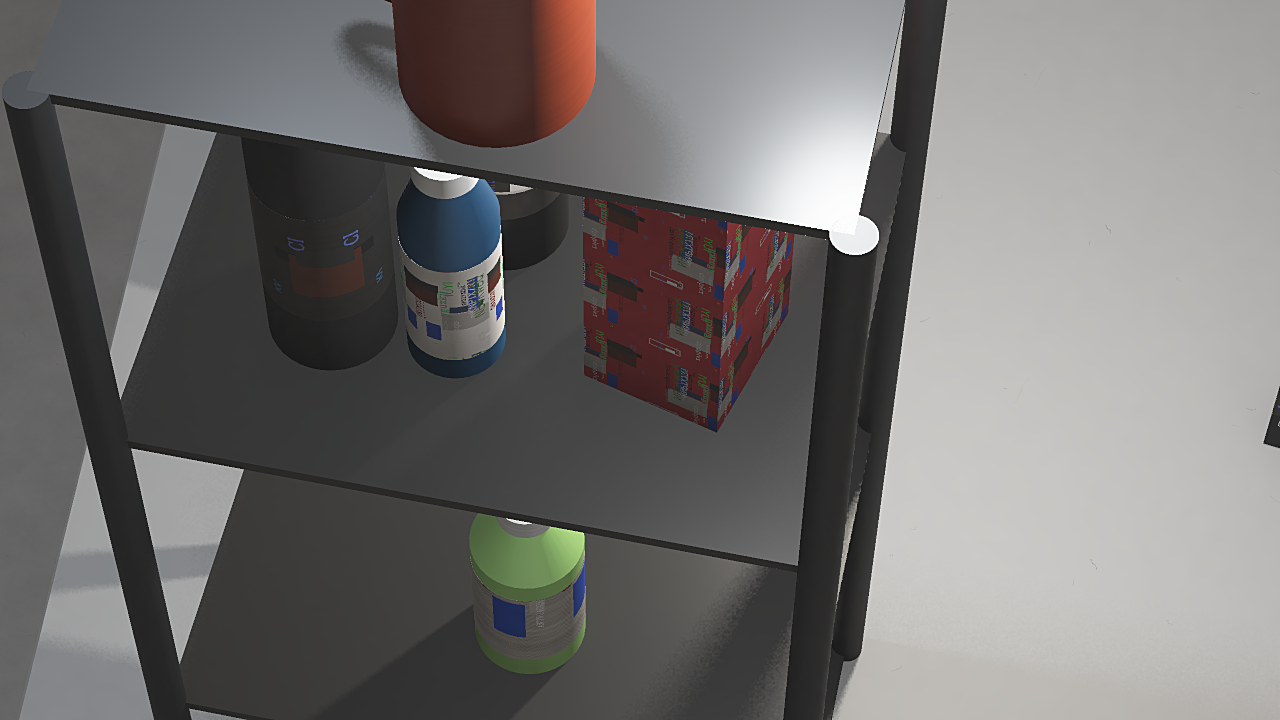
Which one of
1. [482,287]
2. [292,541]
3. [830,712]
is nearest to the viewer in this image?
[482,287]

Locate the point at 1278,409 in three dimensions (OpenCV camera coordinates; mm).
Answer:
(399, 31, 2058)

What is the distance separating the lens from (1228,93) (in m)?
2.244

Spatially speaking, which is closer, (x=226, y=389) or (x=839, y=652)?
(x=226, y=389)

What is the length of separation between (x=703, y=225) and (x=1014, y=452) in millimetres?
756

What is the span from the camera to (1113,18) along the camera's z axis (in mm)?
2281

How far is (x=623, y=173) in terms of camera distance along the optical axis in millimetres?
1256

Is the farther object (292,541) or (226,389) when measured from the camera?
(292,541)

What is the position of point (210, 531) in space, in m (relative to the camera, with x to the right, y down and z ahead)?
(-0.267, 0.107, 2.043)

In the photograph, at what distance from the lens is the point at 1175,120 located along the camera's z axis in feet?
7.319

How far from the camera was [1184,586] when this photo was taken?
6.650 ft

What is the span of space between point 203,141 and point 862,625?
581 millimetres

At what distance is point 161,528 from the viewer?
2.044 m

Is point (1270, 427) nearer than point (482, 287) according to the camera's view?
No

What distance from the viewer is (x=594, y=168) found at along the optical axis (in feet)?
4.124

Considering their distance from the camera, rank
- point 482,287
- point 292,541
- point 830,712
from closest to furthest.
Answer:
point 482,287 → point 292,541 → point 830,712

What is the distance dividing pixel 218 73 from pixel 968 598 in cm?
86.5

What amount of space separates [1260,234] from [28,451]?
1.290 metres

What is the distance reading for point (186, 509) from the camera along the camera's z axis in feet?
6.732

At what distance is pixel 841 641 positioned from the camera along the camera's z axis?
1977 millimetres

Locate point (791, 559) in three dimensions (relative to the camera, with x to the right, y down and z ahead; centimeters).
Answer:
(6.7, 8.8, 145.0)

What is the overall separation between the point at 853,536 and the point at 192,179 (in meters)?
0.573

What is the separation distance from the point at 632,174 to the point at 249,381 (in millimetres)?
312
